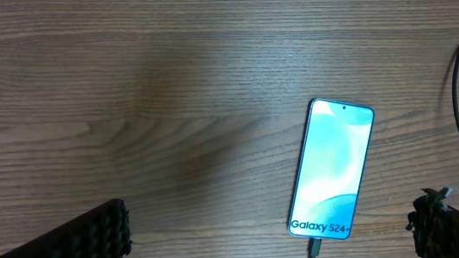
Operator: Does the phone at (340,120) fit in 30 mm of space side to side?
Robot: no
